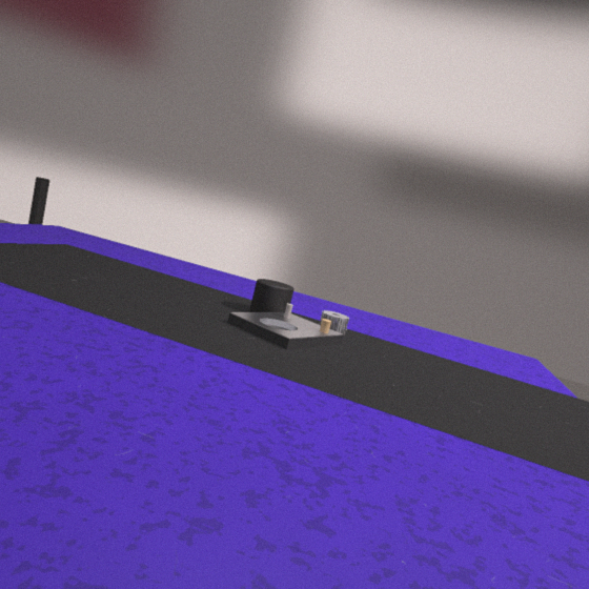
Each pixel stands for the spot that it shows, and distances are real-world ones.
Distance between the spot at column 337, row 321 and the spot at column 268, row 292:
3 in
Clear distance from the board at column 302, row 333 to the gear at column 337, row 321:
1 in
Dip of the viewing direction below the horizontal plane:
9°
